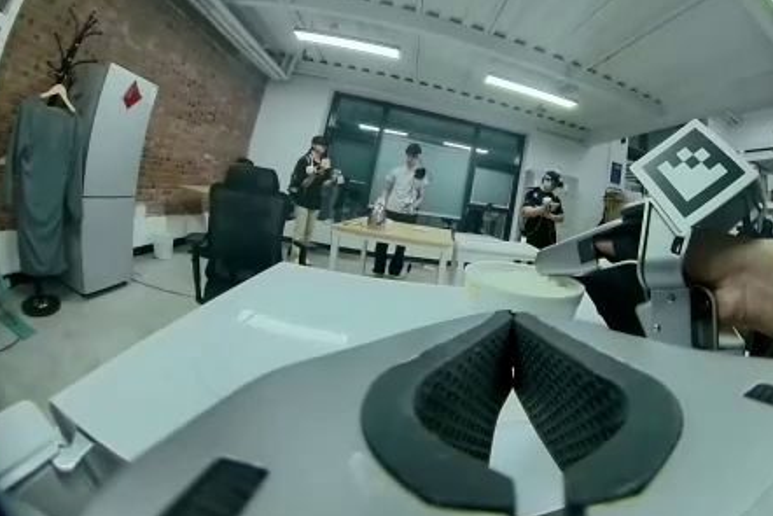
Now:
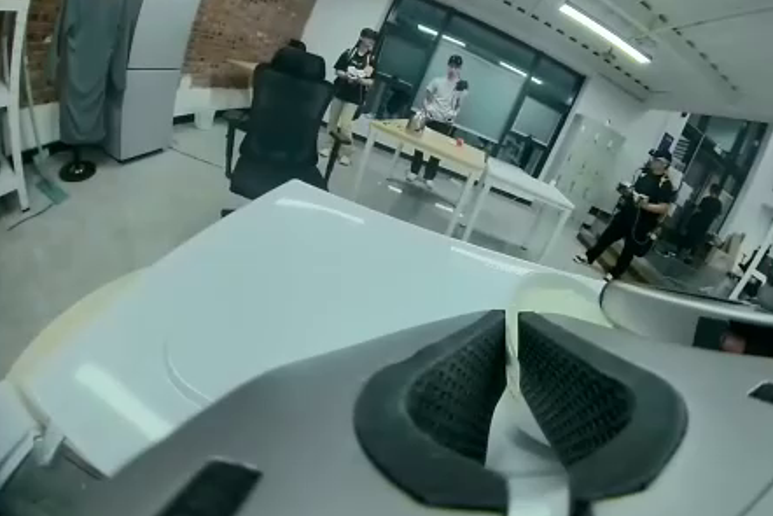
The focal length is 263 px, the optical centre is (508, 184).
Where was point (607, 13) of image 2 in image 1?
[528, 73]
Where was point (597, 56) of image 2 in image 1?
[530, 114]
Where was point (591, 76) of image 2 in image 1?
[530, 133]
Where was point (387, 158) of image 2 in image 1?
[354, 261]
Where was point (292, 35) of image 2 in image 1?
[239, 154]
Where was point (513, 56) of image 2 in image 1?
[454, 135]
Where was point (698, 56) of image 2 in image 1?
[617, 86]
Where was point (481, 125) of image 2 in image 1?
[441, 205]
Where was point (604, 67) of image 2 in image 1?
[539, 121]
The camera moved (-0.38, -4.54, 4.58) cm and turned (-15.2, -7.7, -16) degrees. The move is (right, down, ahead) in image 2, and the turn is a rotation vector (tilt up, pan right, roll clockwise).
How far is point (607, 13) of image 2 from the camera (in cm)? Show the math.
Same point in image 1: (528, 73)
Lens distortion: too large to triangulate
Depth by eye ≈ 273.9 cm
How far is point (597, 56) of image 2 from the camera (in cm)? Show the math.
Same point in image 1: (530, 114)
Lens distortion: too large to triangulate
Depth by eye ≈ 414.2 cm
